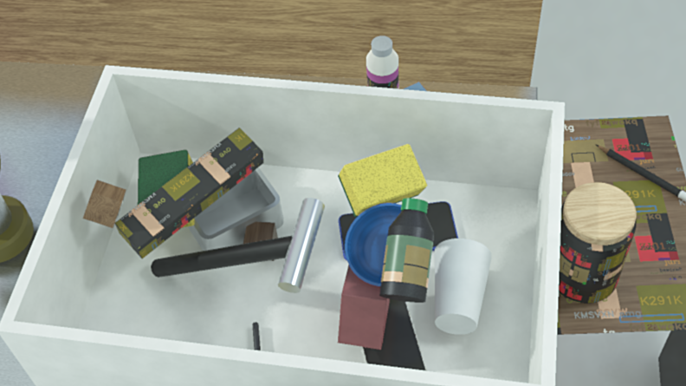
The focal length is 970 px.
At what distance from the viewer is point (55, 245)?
3.794ft

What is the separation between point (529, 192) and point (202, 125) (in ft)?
1.511

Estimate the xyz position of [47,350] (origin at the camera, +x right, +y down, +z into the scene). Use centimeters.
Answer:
(-33.0, 17.5, 108.2)

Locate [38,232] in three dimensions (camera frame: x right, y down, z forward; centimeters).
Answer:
(-35.6, 4.7, 113.7)

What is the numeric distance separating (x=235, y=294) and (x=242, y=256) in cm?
12.1

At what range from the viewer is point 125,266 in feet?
4.271

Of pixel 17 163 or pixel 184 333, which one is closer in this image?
pixel 184 333

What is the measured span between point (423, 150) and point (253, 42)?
55.0 cm

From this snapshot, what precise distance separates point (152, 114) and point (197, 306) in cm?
27.7

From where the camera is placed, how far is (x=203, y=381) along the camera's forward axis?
108.3cm

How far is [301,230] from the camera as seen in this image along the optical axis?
110.9cm

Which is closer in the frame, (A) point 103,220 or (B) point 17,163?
(A) point 103,220

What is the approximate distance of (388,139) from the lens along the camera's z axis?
1.302 m

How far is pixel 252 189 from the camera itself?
1.363 meters

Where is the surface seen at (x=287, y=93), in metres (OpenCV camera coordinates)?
(-0.072, -0.129, 1.260)

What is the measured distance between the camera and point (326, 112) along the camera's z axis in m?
1.278

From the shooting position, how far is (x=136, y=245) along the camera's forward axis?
1.188 metres

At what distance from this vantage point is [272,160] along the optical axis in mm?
1381

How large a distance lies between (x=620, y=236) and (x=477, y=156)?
9.82 inches

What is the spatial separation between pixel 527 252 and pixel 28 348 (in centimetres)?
63.3
